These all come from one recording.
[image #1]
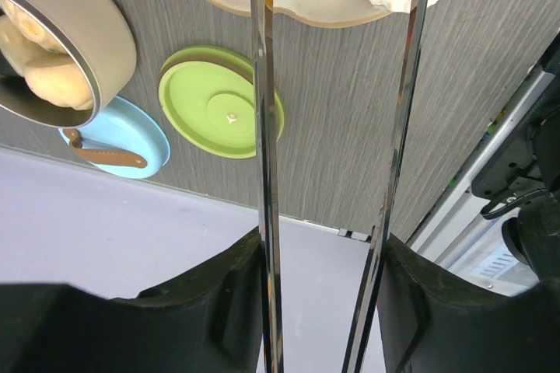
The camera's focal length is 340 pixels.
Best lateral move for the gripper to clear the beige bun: right.
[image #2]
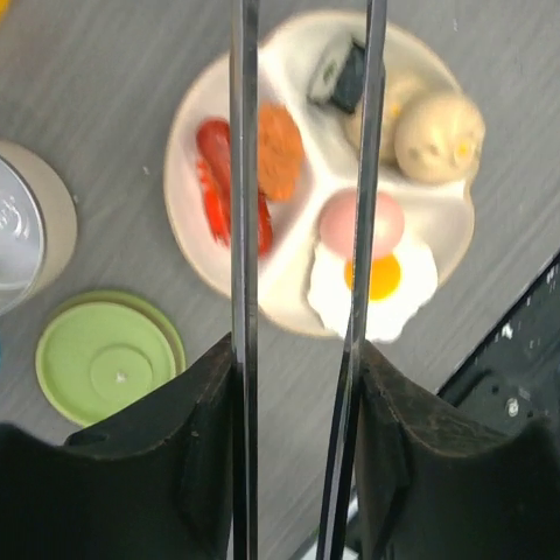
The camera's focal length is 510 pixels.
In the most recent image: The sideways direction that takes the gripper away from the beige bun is left.
